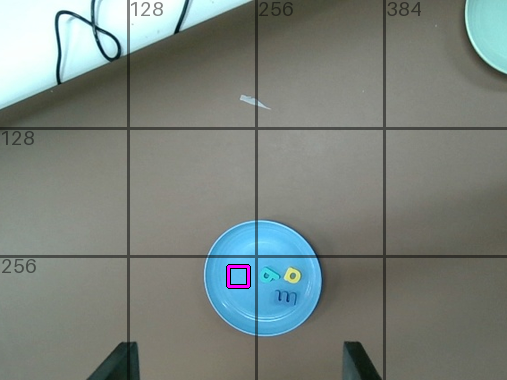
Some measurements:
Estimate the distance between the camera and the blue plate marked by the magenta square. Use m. About 0.599 metres
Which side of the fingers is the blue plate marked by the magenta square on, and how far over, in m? Left 0.033 metres
